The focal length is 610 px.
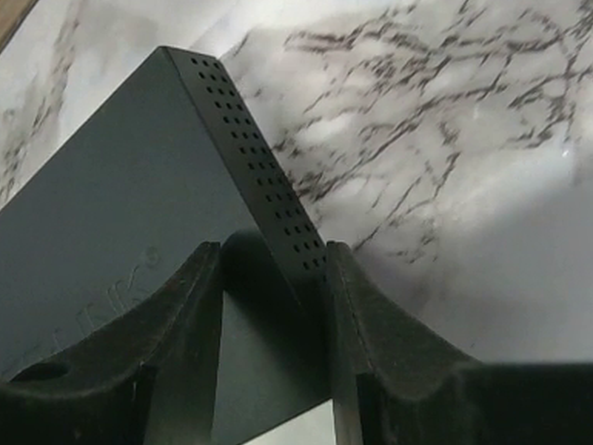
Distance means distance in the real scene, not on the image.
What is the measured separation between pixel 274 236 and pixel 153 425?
0.256ft

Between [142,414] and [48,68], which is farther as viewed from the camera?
[48,68]

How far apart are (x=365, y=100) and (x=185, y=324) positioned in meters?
0.084

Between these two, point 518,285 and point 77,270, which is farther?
point 77,270

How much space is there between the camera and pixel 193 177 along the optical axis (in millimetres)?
155

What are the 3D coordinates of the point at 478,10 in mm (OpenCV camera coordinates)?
(43, -50, 139)

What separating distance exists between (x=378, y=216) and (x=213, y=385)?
0.062m

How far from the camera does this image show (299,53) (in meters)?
0.165

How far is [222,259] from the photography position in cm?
15.1

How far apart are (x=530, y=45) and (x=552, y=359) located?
0.238 feet

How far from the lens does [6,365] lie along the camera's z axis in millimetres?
199

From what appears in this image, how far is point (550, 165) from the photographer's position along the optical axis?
0.441ft

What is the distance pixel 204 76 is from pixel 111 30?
59 mm

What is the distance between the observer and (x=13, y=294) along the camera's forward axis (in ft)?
0.639

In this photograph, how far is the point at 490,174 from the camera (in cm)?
14.1

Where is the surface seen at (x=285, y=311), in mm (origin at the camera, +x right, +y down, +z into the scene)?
(-3, 21, 143)

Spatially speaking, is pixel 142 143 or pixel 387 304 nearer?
pixel 387 304

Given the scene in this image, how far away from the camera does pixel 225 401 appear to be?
6.09 inches

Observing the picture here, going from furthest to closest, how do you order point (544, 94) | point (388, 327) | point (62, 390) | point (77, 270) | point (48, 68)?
point (48, 68) → point (77, 270) → point (544, 94) → point (388, 327) → point (62, 390)

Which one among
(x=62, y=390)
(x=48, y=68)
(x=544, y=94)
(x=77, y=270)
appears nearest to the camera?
(x=62, y=390)

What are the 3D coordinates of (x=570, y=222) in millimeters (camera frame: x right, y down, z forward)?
(61, 0, 133)

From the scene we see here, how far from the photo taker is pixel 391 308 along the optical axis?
0.101 m

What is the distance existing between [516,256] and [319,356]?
51mm
